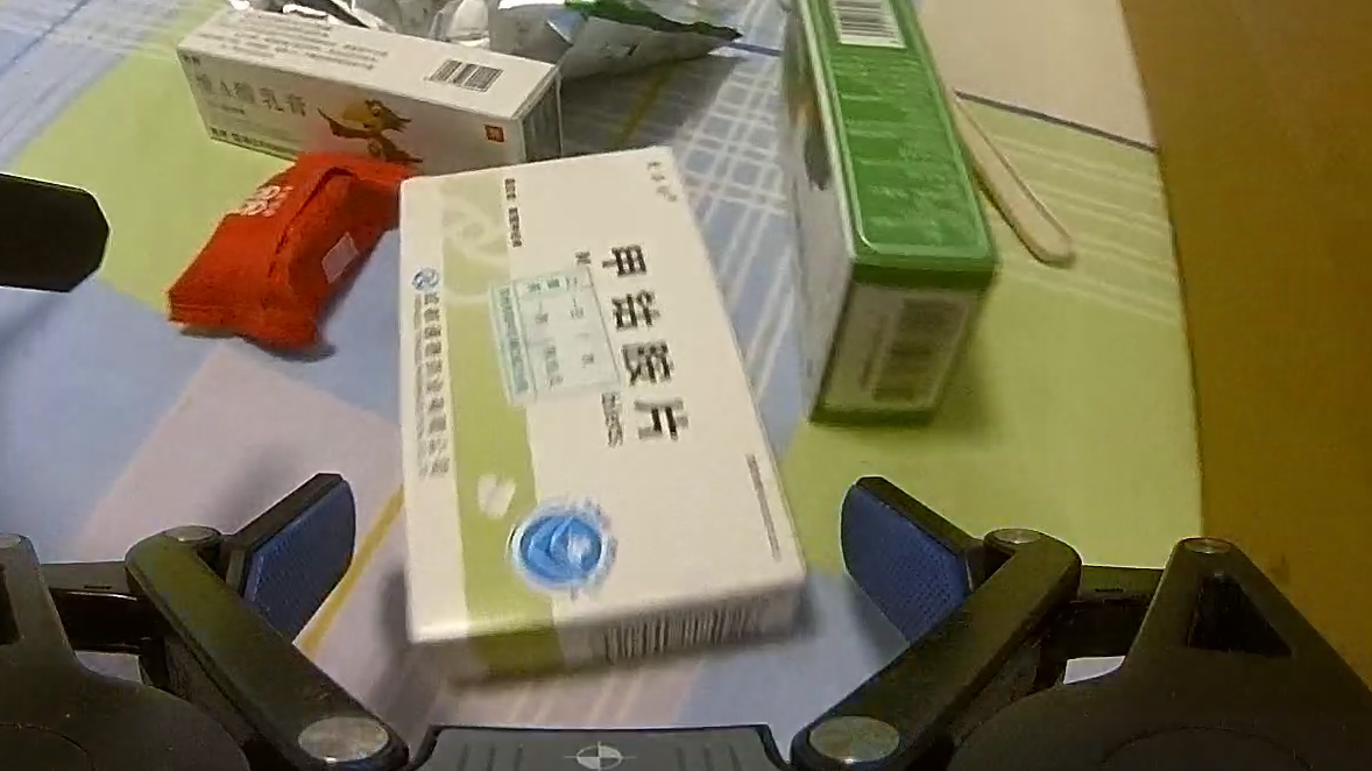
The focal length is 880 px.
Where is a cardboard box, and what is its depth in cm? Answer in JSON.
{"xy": [596, 506], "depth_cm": 15.6}
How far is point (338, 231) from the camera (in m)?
0.223
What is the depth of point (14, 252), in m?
0.127
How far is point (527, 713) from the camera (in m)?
0.154
